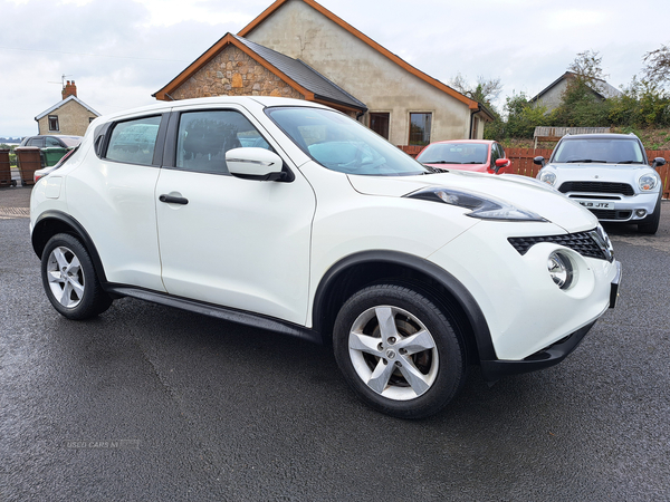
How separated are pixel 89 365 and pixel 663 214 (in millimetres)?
12182

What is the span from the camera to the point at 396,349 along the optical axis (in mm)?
2533

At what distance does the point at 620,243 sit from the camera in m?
7.48

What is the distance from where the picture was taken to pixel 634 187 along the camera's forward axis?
25.2ft

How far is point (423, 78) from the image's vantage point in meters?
19.9

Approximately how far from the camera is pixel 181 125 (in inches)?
132

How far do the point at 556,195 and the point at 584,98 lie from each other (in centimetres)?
3455

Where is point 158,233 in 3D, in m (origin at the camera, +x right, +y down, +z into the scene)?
(-1.16, -0.11, 3.27)

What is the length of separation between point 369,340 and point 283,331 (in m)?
0.54

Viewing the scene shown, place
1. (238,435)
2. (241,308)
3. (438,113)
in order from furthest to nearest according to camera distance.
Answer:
(438,113) > (241,308) > (238,435)

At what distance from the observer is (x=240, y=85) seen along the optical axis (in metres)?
17.3

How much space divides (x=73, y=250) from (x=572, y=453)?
3575 millimetres

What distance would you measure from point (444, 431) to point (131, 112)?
3.06m

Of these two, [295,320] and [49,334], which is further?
[49,334]

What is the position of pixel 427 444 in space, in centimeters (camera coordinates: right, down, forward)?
(45, 95, 244)

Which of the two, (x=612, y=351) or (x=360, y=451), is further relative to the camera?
(x=612, y=351)

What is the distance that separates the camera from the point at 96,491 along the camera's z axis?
2.11 meters

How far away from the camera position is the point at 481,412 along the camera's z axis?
273 cm

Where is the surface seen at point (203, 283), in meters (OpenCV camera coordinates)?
(-0.82, 0.21, 3.13)

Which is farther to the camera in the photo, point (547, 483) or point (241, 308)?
point (241, 308)

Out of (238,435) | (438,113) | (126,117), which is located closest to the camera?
(238,435)

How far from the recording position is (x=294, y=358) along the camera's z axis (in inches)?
134

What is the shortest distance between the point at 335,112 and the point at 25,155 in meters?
16.8
